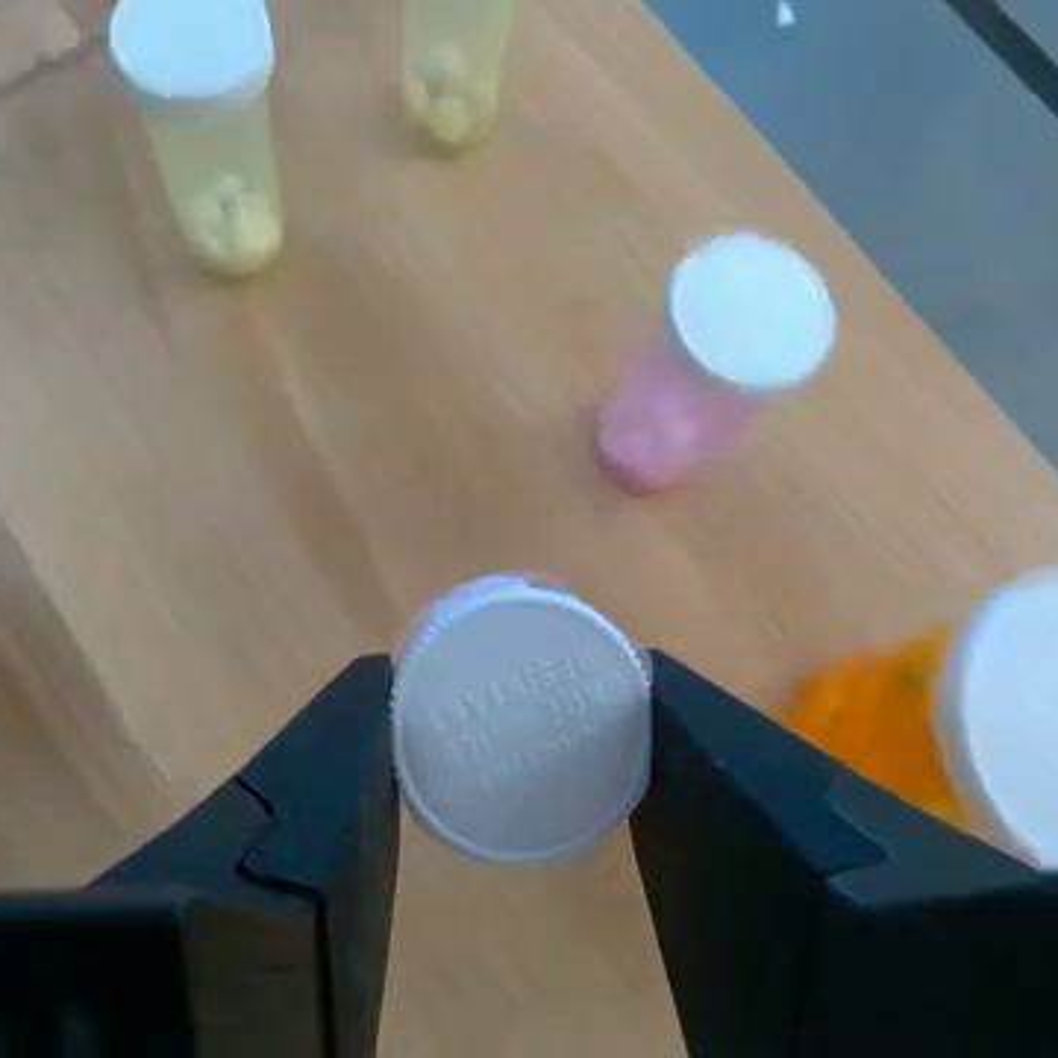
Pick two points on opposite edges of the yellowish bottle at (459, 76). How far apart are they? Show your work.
Physical size ~ 2.1 cm
Edge pixels: (404, 76), (501, 76)
Size in the image = 501 - 404 = 97 px
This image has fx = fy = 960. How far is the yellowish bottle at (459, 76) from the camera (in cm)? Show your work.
Depth = focal length * physical size / size in the image = 960 * 2.1 / 97 = 20.8 cm
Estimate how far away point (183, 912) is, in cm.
3.6
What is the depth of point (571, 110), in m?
0.231
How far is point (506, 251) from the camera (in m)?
0.219
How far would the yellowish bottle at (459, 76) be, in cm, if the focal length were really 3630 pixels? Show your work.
Depth = focal length * physical size / size in the image = 3630 * 2.1 / 97 = 78.6 cm
